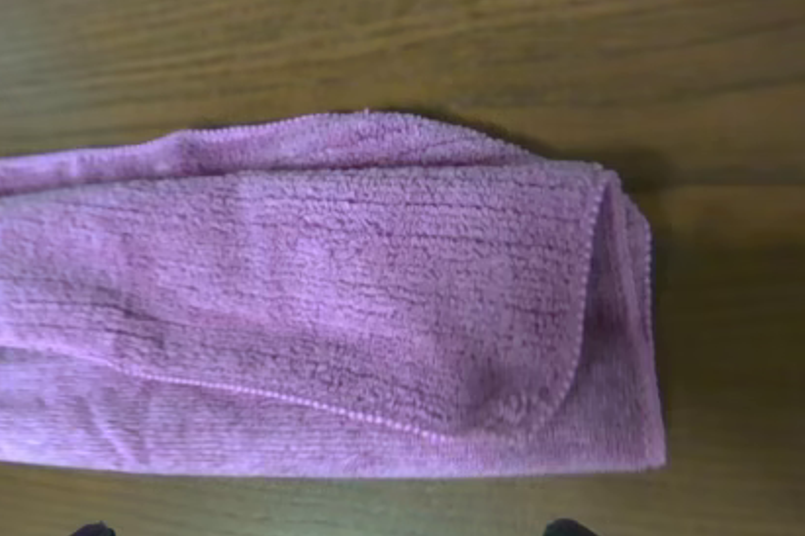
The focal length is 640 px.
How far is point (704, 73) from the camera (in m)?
0.176
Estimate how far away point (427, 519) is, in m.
0.187
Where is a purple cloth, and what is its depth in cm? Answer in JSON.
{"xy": [316, 294], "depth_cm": 19.1}
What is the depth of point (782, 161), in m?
0.166
